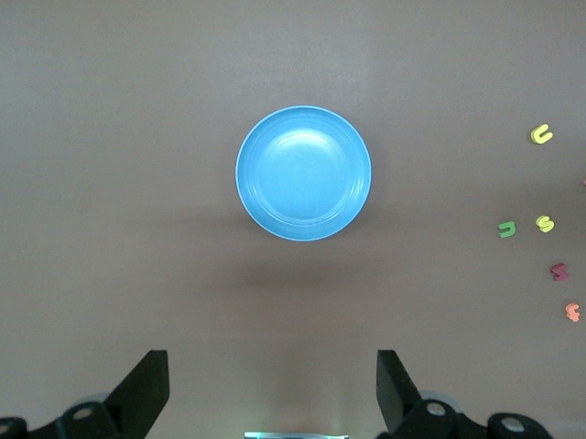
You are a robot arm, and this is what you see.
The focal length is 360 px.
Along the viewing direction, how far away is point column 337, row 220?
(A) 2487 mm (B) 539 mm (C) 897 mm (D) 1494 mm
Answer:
(B)
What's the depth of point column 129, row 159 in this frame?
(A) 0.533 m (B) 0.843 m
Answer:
(A)
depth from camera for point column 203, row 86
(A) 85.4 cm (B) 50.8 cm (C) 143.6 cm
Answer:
(B)
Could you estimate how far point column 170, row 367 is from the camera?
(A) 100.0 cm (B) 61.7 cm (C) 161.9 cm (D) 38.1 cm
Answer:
(B)
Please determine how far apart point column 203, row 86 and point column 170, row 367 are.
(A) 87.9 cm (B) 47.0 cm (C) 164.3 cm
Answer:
(B)
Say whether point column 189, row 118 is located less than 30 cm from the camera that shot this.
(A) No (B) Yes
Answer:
(A)
